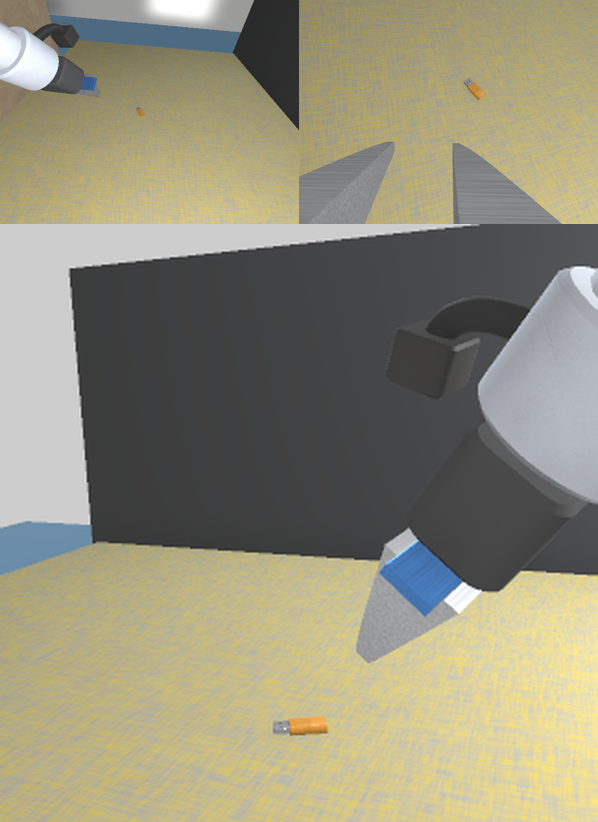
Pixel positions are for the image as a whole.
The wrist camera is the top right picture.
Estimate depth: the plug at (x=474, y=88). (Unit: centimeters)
The plug at (x=474, y=88) lies at roughly 28.7 centimeters from the camera.
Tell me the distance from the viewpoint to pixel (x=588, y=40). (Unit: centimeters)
Relative to the camera, pixel (x=588, y=40) sits at a depth of 40.3 centimeters.
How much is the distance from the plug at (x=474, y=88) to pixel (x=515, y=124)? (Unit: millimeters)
Measured in 3D, the distance from the plug at (x=474, y=88) to pixel (x=515, y=124) is 89 millimeters.
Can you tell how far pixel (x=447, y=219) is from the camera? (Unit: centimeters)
From the lens, pixel (x=447, y=219) is about 21.9 centimeters away.
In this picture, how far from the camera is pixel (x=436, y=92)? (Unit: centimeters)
From where the picture was taken, pixel (x=436, y=92) is about 28.1 centimeters away.
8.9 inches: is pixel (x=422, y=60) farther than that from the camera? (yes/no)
yes
